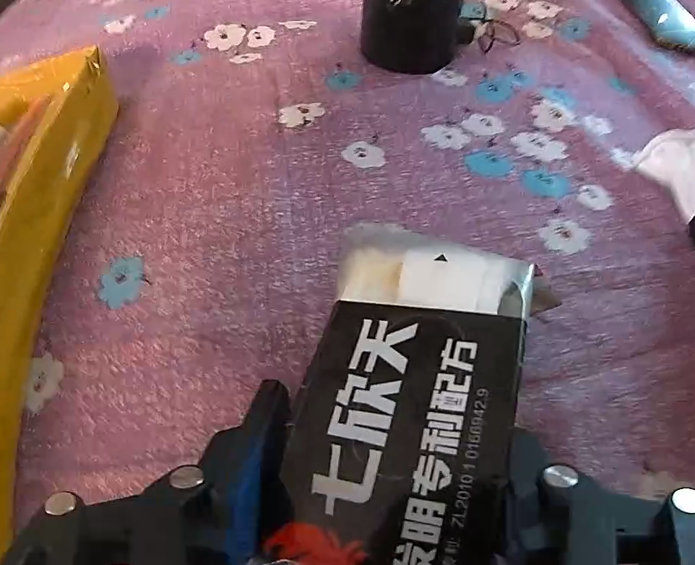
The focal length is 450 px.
### Is the distance from the camera to pixel (264,335) smaller than the distance from the camera to pixel (281,444)? True or false?
false

### Is the distance from the camera to pixel (581,34) smaller than the distance from the camera to pixel (102,90)? True or false?
false

### Is the distance from the camera to pixel (130,435) smaller than the distance from the camera to pixel (190,189)? True or false?
true

### Determine the distance from pixel (281,444) to pixel (102,90). Answer in a sentence.
The actual distance between pixel (281,444) and pixel (102,90) is close to 207 mm.

